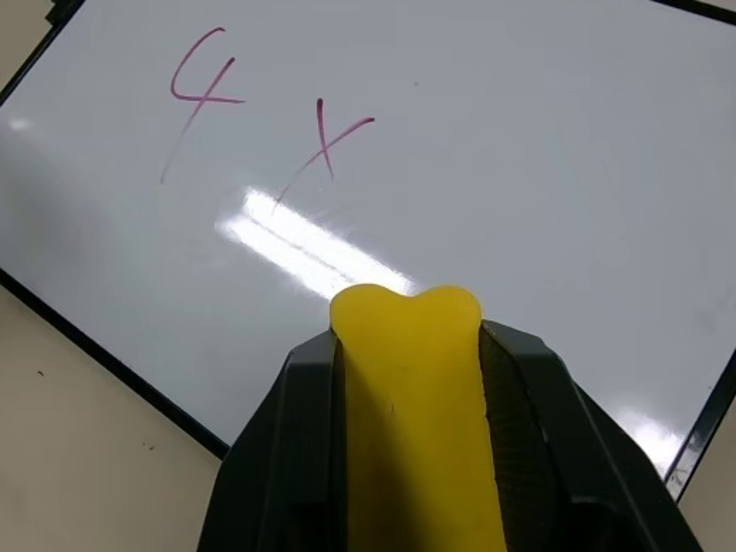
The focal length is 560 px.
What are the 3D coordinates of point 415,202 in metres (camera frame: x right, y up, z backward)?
(0.014, 0.021, -0.162)

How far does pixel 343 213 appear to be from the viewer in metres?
0.165

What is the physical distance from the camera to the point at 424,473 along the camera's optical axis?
8.8 cm

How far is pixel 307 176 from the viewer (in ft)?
0.562

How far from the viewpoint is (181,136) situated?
0.186m

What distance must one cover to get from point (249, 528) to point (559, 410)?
0.040 meters

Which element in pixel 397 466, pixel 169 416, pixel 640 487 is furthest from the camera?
pixel 169 416

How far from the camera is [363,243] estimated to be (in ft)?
0.529

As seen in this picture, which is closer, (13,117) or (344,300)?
(344,300)

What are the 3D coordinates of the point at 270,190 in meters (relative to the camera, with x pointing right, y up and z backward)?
(-0.030, 0.026, -0.173)

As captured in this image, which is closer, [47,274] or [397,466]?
[397,466]

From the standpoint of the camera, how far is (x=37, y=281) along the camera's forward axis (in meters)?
0.178

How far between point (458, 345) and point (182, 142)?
128 millimetres

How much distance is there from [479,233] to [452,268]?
0.013m

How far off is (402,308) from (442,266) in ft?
0.178

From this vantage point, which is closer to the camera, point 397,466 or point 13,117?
point 397,466

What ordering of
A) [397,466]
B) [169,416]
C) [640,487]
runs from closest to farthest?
[640,487], [397,466], [169,416]

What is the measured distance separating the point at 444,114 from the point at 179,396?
11.3cm

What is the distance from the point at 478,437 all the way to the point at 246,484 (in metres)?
0.042

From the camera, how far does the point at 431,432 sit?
9.1 cm

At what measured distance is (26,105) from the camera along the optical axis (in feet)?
0.666

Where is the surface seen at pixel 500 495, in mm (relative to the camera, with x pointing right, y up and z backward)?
(20, -34, -85)

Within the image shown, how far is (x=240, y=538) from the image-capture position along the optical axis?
2.31 inches
